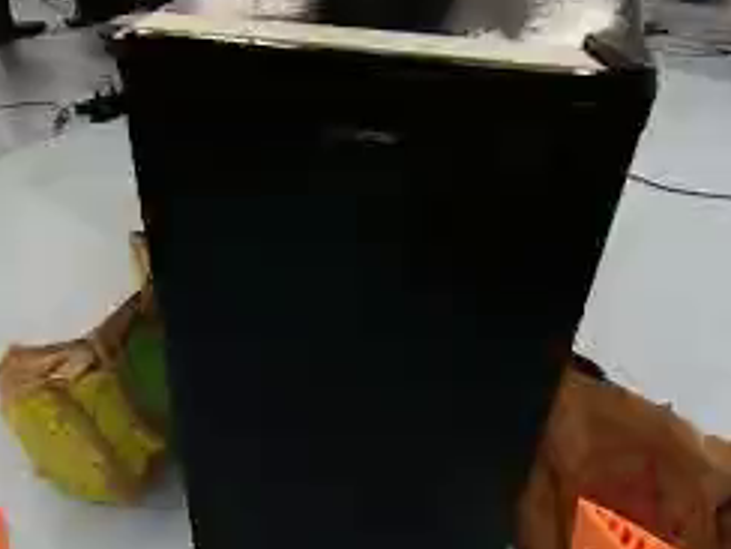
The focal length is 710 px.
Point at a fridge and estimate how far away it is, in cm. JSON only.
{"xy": [369, 292], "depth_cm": 72.8}
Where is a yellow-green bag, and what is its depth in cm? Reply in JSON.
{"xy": [91, 403], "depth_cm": 118.0}
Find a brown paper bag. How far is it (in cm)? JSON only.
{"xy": [666, 478], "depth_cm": 97.9}
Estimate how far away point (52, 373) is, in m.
1.158
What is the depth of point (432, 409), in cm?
79.8
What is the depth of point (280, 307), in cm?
77.7
